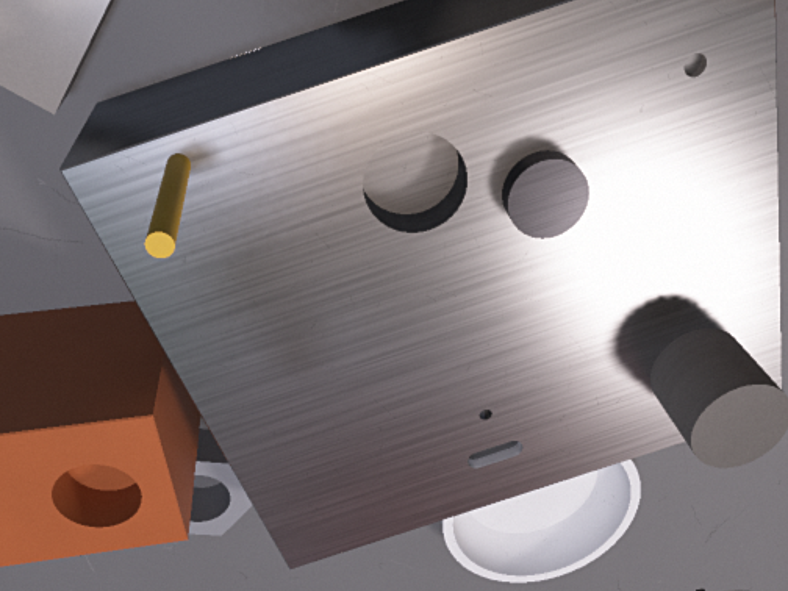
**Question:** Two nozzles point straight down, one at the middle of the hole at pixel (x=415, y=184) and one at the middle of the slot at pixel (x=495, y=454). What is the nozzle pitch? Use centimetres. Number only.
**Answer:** 10.4

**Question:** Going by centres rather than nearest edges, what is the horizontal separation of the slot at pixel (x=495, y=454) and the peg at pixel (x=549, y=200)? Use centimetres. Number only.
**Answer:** 9.7

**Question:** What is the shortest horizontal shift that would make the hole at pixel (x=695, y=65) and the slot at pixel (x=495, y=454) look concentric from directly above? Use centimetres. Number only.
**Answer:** 13.8

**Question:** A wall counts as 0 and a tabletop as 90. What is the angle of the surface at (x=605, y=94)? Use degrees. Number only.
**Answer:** 90

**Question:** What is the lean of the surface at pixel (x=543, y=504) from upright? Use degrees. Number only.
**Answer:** 90

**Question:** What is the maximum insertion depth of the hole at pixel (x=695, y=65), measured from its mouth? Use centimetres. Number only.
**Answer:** 0.3

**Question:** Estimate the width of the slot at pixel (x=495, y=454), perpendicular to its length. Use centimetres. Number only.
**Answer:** 0.7

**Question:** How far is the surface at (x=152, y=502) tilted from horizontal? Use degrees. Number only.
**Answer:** 0

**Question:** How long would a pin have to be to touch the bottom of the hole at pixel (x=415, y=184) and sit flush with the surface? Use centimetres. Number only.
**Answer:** 1.3

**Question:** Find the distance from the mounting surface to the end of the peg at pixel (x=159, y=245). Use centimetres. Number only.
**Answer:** 4.8

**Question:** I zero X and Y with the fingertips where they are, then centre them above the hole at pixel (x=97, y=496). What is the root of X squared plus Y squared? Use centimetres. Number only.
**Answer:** 10.4

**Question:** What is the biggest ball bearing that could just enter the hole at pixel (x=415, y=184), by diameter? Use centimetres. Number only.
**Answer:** 2.9

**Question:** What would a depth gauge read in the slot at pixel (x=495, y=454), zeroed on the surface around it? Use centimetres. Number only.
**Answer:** 0.5

